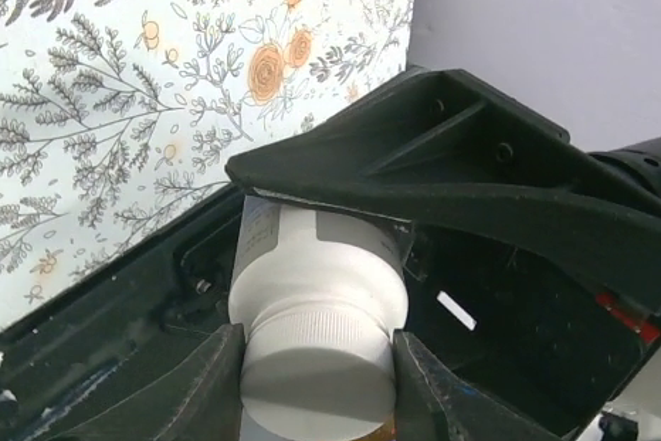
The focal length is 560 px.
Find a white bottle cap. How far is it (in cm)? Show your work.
Pixel: (317, 382)
Edges: (243, 374), (393, 374)
Size in pixels = 393 - 243 = 150 px
Physical size ~ 3.5 cm
Depth = focal length * physical size / size in pixels = 560 * 3.5 / 150 = 13.1 cm
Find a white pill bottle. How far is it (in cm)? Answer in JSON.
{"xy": [317, 298], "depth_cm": 13.3}
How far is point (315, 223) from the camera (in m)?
0.150
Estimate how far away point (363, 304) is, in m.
0.138
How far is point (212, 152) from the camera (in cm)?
36.1
